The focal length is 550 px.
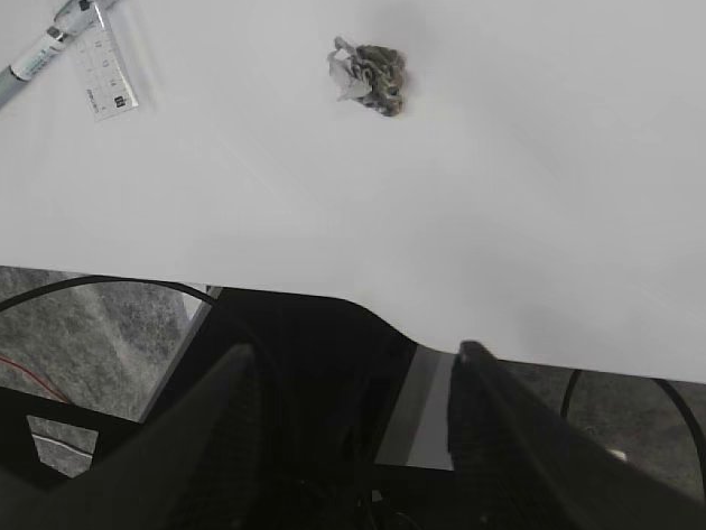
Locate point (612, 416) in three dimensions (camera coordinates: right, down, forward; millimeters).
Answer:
(496, 289, 1070)

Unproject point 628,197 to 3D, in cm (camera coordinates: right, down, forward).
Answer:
(12.4, -3.0, 24.7)

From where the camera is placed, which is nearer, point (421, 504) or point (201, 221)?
point (201, 221)

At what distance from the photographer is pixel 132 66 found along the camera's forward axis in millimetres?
295

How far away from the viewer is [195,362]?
0.624 metres

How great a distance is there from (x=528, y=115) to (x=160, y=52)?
0.191m

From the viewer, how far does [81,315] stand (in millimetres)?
1394

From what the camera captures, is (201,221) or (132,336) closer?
(201,221)

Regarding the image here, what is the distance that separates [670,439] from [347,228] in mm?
1032

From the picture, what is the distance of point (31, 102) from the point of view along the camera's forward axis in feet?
1.046

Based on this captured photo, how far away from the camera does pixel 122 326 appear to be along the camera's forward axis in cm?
136.6

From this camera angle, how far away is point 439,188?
26.9 centimetres

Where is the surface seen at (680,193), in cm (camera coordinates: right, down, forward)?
(14.4, -3.2, 24.1)

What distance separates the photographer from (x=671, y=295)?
0.254 meters

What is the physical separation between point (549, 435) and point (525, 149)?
0.640ft

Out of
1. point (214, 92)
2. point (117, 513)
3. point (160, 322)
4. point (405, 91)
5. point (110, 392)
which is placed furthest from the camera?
point (110, 392)

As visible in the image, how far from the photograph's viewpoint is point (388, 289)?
0.291 m

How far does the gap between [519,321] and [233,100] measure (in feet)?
0.607

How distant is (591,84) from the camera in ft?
0.782

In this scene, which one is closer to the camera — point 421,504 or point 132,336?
point 421,504

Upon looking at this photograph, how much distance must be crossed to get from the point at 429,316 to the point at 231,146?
13.9 centimetres

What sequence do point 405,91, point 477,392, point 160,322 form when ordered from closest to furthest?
point 477,392 → point 405,91 → point 160,322

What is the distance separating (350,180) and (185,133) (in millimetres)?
95
